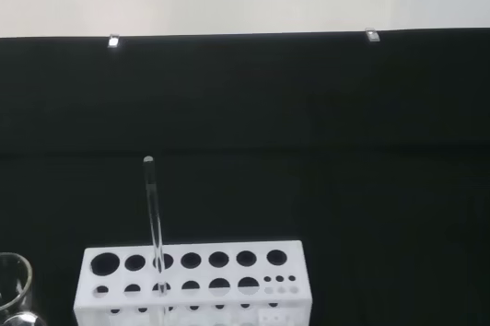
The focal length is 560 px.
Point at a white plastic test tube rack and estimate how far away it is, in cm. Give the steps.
Pixel: (234, 292)
Edges: (77, 291), (309, 291)
Size in pixels = 309 − 77 = 232 px
Real size ≈ 22.4 cm
Distance from the camera = focal length × real size / size in pixels = 560 × 22.4 / 232 = 54.1 cm
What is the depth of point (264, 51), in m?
1.06
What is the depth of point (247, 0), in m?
2.80
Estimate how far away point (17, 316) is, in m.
0.55
